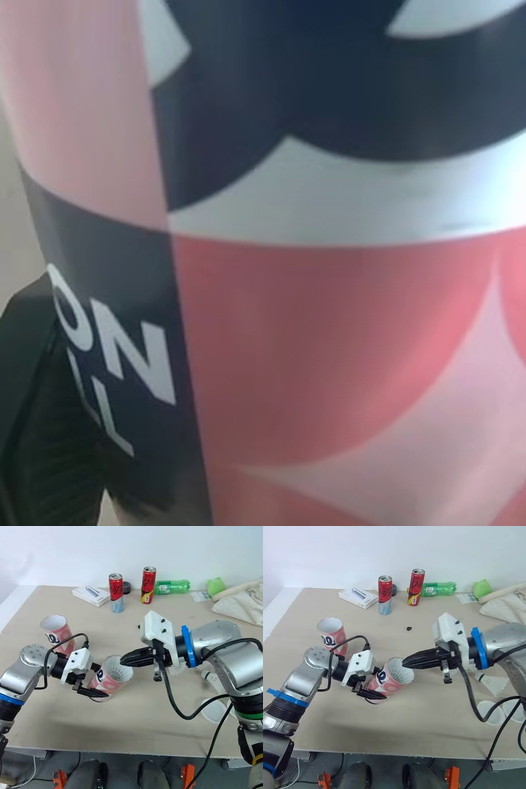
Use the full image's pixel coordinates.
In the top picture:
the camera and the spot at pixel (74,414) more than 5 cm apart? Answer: yes
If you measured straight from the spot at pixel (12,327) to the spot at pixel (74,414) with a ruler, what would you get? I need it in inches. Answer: about 0.4 in
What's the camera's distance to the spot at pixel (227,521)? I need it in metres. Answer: about 0.058 m
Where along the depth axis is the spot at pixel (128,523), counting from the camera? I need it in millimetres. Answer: about 71 mm
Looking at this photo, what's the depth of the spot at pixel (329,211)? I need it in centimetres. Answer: about 4.8 cm
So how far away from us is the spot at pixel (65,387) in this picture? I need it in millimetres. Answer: about 65 mm
